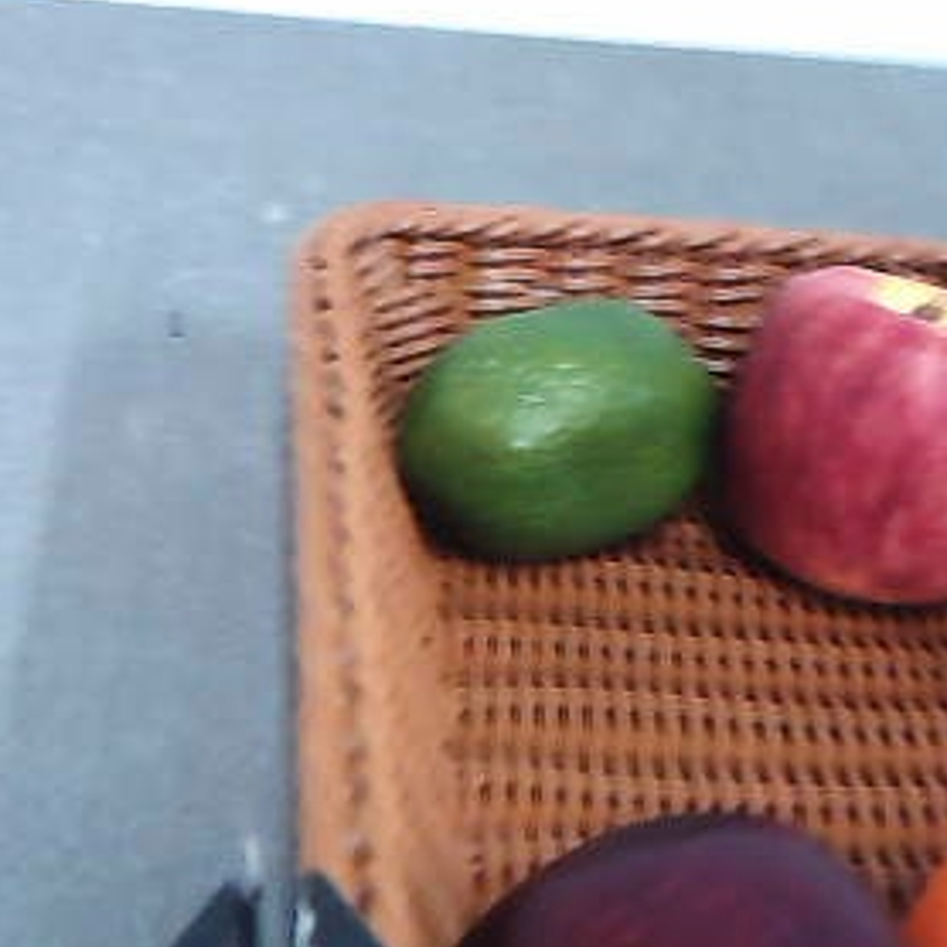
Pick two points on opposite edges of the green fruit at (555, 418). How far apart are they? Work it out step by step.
Physical size ≈ 5.6 cm
Endpoints: (532, 310), (584, 554)
Size in pixels = √((584 − 532)² + (554 − 310)²) = 249 px
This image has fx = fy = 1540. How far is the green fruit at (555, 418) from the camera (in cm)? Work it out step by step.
Distance from the camera = focal length × physical size ÷ size in pixels = 1540 × 5.6 ÷ 249 = 34.6 cm
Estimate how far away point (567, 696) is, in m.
0.330
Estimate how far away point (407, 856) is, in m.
0.241
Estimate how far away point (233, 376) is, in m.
0.448
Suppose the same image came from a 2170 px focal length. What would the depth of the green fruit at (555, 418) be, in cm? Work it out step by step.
Distance from the camera = focal length × physical size ÷ size in pixels = 2170 × 5.6 ÷ 249 = 48.8 cm
